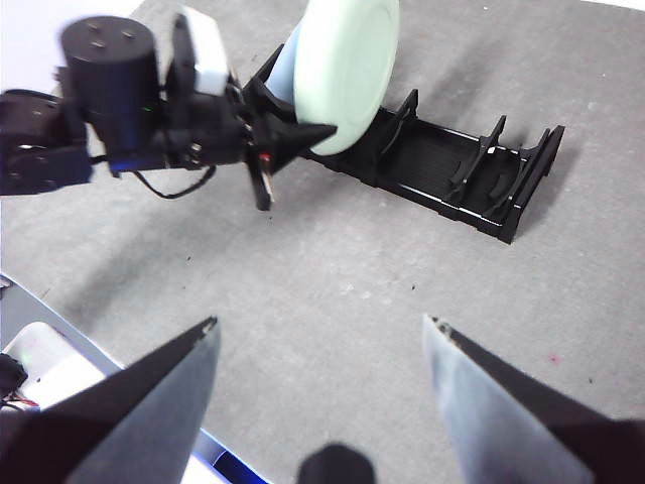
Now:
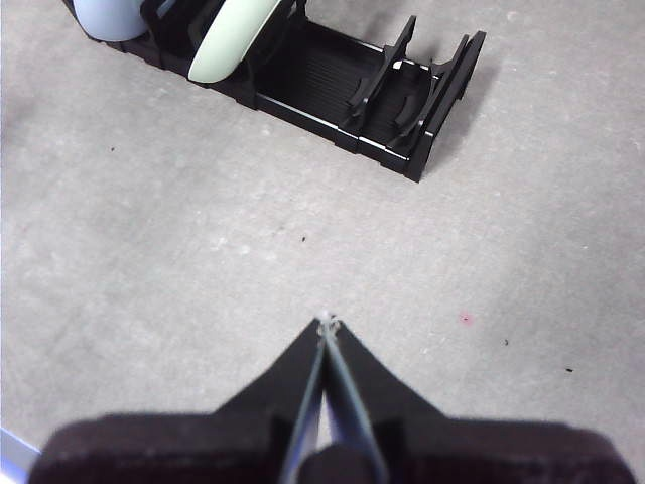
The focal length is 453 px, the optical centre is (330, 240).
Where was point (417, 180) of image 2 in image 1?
[509, 243]
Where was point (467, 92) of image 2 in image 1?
[552, 170]
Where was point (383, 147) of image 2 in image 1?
[479, 216]
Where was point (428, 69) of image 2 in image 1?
[517, 153]
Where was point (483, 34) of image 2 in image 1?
[562, 127]
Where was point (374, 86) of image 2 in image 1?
[472, 168]
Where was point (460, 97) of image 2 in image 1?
[545, 174]
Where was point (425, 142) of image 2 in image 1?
[515, 213]
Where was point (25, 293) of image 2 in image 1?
hidden
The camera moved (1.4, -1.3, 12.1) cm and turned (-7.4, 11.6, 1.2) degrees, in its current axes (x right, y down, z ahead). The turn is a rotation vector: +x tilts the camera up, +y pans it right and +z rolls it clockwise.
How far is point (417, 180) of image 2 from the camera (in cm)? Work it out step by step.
Same point in image 1: (509, 243)
Lens distortion: small
Without the rotation = (509, 243) rotated by (7.4, -11.6, -1.2) degrees = (410, 183)
Parallax in x = 410 − 417 = -7 px, too small to triangulate
Estimated depth ≈ 43.2 cm
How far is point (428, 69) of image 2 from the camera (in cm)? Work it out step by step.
Same point in image 1: (517, 153)
Lens distortion: small
Without the rotation = (517, 153) rotated by (7.4, -11.6, -1.2) degrees = (419, 95)
Parallax in y = 95 − 69 = 26 px
Pixels from centre = 95 − 240 = -145 px
Depth = (focal length × move down − pixels from centre × move ahead) ÷ parallax = (453 × (-1.3) − (-145) × 12.1) ÷ 26 = (-588.9 − (-1754.5)) ÷ 26 = 1165.6 ÷ 26 = 44.8 cm
